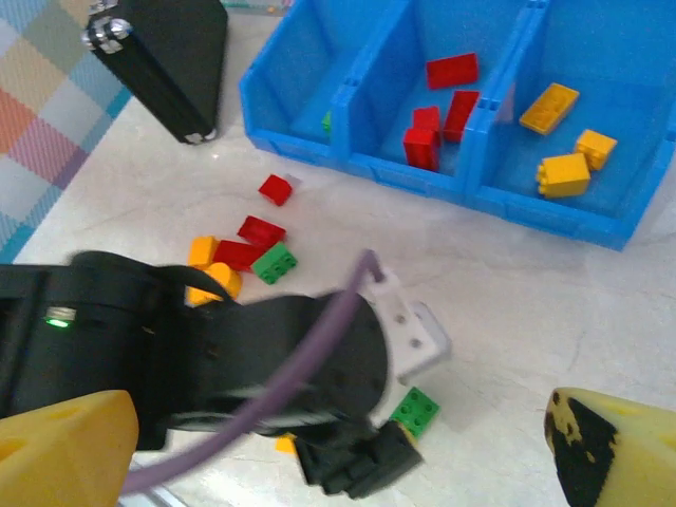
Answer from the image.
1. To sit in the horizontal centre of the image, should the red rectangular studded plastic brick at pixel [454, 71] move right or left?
left
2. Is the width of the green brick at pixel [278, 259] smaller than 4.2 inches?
Yes.
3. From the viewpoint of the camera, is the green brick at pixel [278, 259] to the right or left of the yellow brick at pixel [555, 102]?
left
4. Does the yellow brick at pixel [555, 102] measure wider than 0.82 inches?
Yes.
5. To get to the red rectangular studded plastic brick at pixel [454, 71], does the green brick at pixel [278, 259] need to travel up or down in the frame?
up
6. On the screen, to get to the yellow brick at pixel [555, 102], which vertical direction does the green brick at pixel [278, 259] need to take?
up
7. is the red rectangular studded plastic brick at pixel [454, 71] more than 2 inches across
No.
